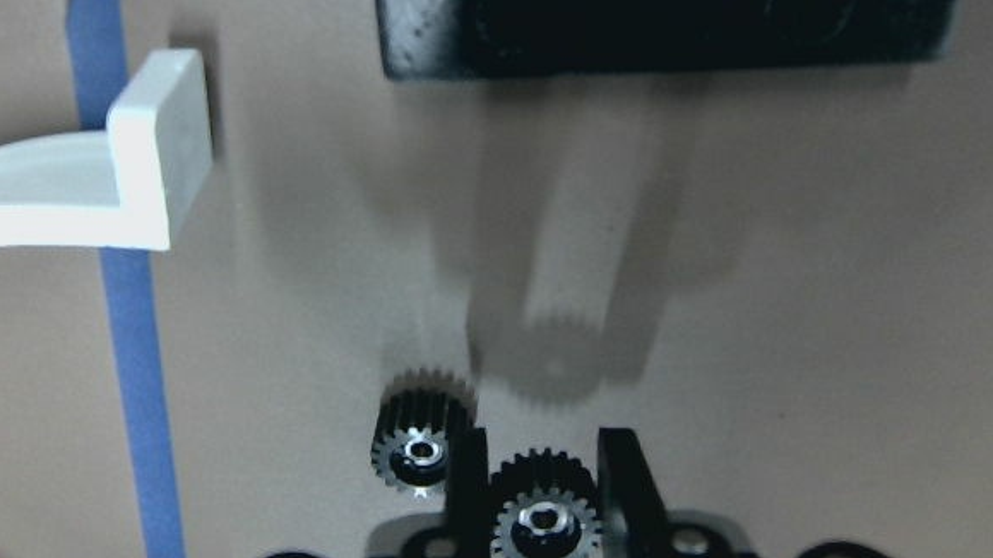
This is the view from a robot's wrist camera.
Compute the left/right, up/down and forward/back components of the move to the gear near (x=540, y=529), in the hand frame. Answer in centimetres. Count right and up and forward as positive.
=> [-0.1, -0.4, -1.3]
